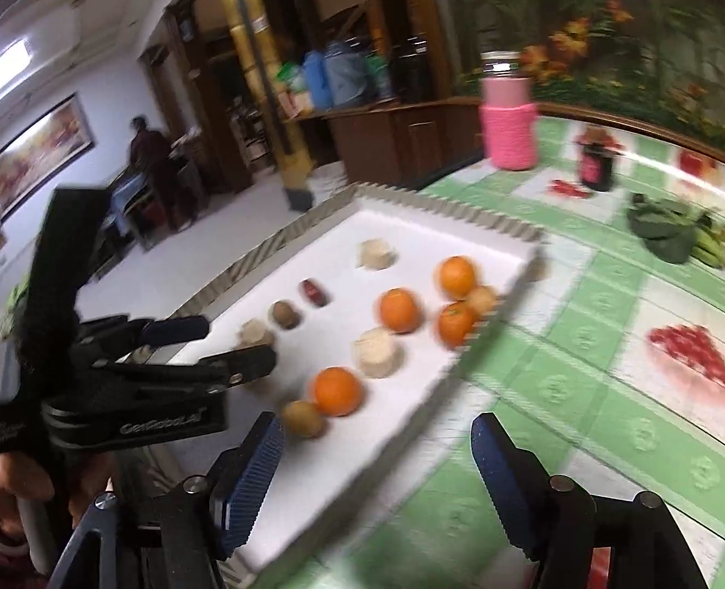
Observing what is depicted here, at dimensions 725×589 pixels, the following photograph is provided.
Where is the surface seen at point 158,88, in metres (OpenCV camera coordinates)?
(-2.709, -2.822, 3.218)

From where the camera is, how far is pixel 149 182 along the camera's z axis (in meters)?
2.827

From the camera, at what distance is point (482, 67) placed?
1.112 m

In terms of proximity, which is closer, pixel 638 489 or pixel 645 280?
pixel 638 489

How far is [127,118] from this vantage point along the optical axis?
10.580 feet

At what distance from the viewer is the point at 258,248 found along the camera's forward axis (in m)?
0.312

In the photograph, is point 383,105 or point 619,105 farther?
point 383,105

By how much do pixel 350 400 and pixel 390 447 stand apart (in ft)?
0.152

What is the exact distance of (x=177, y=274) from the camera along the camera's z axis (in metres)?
2.288

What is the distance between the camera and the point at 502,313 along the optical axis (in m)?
0.216

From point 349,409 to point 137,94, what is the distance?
5.152m

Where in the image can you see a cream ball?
(379, 359)

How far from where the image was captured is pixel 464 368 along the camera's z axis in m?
0.195

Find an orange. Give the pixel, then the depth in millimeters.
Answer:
(337, 391), 189 millimeters

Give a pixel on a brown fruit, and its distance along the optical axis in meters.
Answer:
(303,419), 0.183 meters

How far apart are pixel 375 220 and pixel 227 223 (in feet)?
9.030

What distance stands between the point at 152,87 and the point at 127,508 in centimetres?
512.8

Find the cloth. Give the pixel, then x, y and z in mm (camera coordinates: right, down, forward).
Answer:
(585,391), at (140, 58, 170)

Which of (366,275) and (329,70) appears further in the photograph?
(329,70)

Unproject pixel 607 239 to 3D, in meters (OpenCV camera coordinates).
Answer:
(0.253, -0.065, 0.278)

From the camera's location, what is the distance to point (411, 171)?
4.898 feet
